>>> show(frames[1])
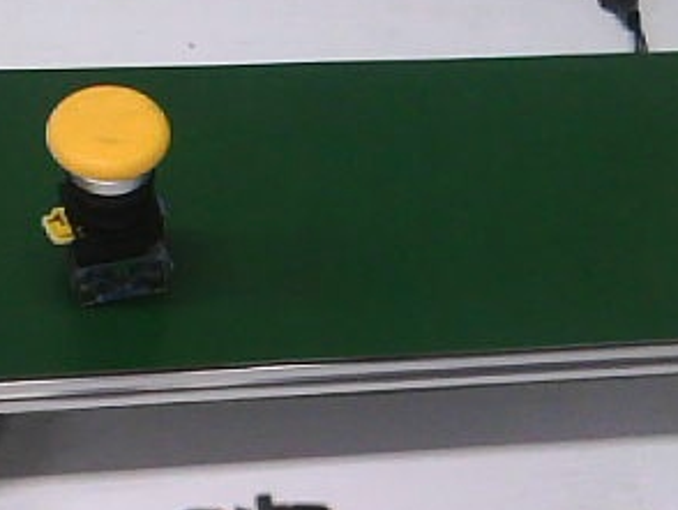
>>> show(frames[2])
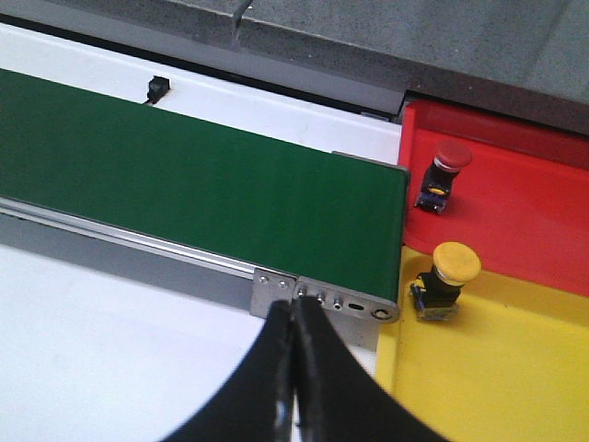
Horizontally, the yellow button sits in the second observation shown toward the right.
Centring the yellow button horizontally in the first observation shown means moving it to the right.
